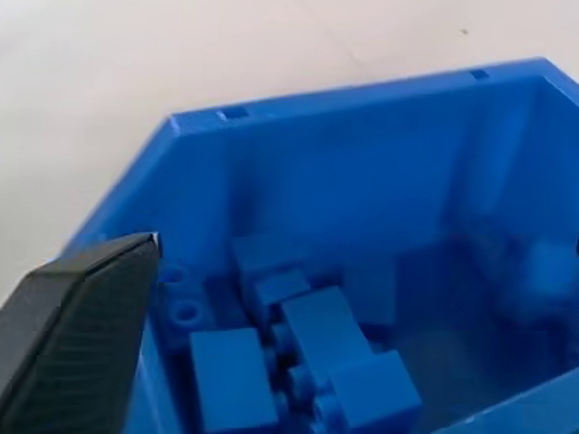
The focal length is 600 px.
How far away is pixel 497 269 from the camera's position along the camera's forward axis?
238 mm

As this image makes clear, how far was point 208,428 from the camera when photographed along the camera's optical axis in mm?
160

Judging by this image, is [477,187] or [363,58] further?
[363,58]

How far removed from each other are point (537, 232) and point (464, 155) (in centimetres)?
4.4

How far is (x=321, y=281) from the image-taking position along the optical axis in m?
0.230

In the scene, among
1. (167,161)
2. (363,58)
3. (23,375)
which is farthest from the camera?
(363,58)

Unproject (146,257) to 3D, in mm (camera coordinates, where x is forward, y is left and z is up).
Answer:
(97, 22, -6)

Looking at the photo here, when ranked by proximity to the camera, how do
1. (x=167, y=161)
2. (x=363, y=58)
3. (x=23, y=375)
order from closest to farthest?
(x=23, y=375) → (x=167, y=161) → (x=363, y=58)

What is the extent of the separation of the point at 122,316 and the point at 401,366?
110 millimetres

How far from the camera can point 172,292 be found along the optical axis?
0.196 m

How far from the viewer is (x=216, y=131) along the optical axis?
0.585 ft

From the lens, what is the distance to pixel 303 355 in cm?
18.0

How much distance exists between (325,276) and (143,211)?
3.14 inches

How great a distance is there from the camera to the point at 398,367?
175 millimetres

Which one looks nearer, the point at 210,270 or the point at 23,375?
the point at 23,375

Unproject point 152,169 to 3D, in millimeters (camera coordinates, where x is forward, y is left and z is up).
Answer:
(175, 39, 14)

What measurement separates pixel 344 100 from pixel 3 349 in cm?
14.6

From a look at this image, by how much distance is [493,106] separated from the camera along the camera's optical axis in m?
0.212

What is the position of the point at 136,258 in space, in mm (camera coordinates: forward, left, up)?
(93, 23, -6)

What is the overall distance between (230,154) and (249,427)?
80mm

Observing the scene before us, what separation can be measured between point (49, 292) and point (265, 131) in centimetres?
11.9

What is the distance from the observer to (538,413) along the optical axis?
116mm

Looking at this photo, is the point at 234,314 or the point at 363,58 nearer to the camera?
the point at 234,314
